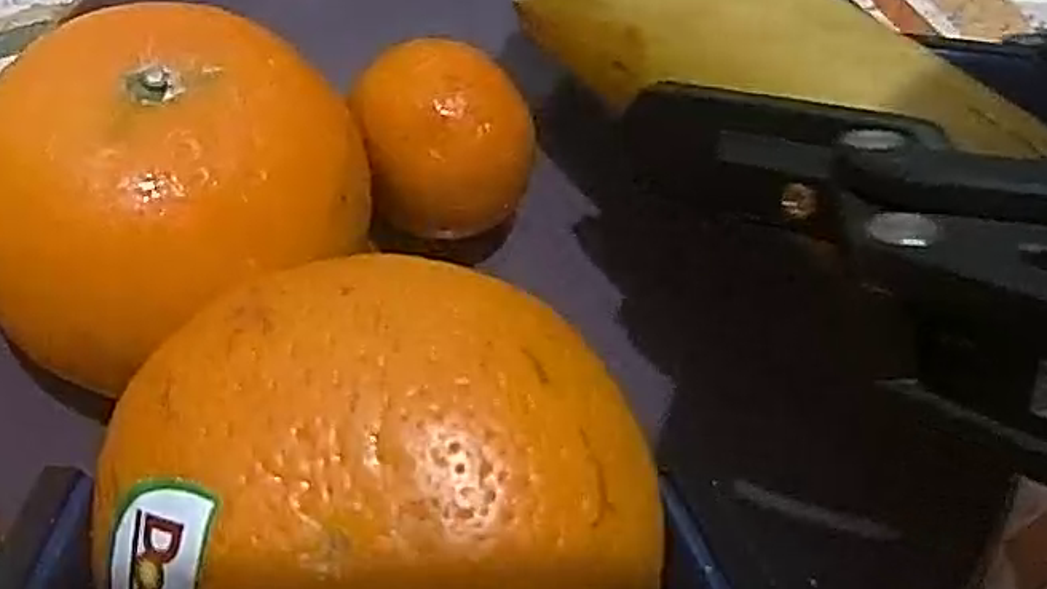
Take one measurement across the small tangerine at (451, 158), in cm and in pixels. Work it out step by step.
True size ≈ 3.5 cm
Edges: (422, 38), (472, 239)
Size in pixels = √((472 − 422)² + (239 − 38)²) = 207 px
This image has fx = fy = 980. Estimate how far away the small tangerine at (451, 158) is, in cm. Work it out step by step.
Depth = focal length × true size / size in pixels = 980 × 3.5 / 207 = 16.6 cm
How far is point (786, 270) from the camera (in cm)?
17.3
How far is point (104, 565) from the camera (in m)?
0.096
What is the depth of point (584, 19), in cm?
15.9
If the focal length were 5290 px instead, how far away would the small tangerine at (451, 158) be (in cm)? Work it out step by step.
Depth = focal length × true size / size in pixels = 5290 × 3.5 / 207 = 89.4 cm
